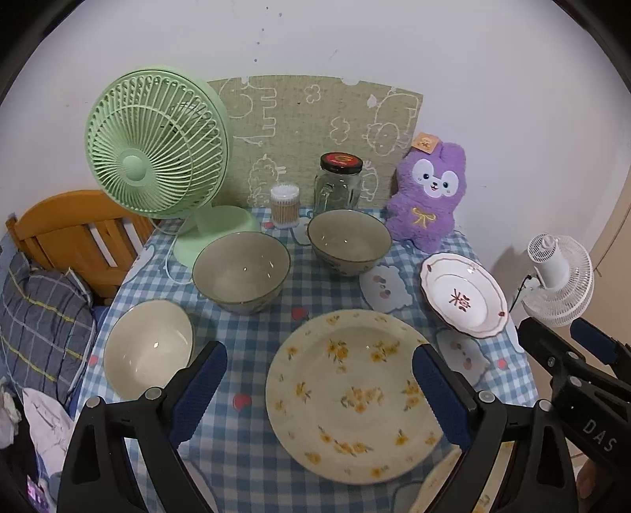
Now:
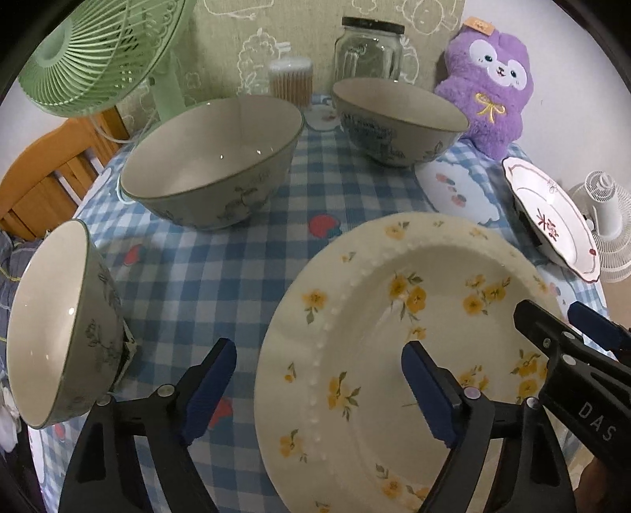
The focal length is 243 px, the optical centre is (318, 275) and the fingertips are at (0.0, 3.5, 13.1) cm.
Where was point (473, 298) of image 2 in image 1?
[377, 353]
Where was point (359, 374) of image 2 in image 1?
[311, 384]
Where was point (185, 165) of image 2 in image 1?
[224, 273]
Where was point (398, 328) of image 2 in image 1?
[332, 366]
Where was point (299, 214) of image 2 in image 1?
[287, 307]
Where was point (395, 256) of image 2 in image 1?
[330, 332]
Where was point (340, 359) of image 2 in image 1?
[303, 376]
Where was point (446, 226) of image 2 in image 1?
[360, 316]
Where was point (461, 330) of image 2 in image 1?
[368, 369]
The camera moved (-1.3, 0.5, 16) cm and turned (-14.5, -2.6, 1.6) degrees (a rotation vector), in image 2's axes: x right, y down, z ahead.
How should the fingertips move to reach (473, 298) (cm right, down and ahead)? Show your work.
Same point in image 1: (377, 353)
Lens distortion: too large to triangulate
Estimated depth: about 13.4 cm
Right of the camera: about 10.1 cm
Down from the camera: about 1.5 cm
Offset = (right, down, depth) - fingertips = (10.1, 1.5, 13.4) - (0.0, 3.5, 13.1) = (10.1, -2.0, 0.3) cm
Is that point where the fingertips would close? no
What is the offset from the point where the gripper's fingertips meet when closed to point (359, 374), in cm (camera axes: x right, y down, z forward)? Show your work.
Same point in image 1: (311, 384)
Lens distortion: too large to triangulate
Estimated depth: about 11.3 cm
Right of the camera: about 2.1 cm
Down from the camera: about 4.9 cm
Offset = (right, down, depth) - fingertips = (2.1, 4.9, 11.3) - (0.0, 3.5, 13.1) = (2.1, 1.4, -1.8) cm
Is that point where the fingertips would close? maybe
